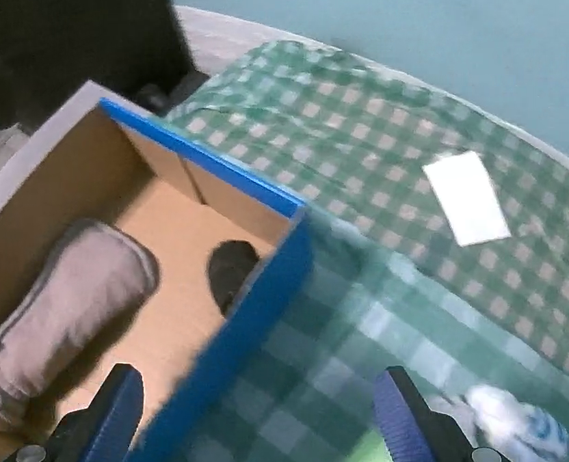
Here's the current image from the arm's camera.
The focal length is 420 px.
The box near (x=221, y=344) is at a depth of 259 mm.
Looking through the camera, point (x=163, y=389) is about 335 mm away.
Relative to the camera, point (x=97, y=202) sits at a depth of 407 mm.
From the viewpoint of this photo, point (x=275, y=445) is 308 mm away.
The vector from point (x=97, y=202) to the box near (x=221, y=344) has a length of 237 mm.
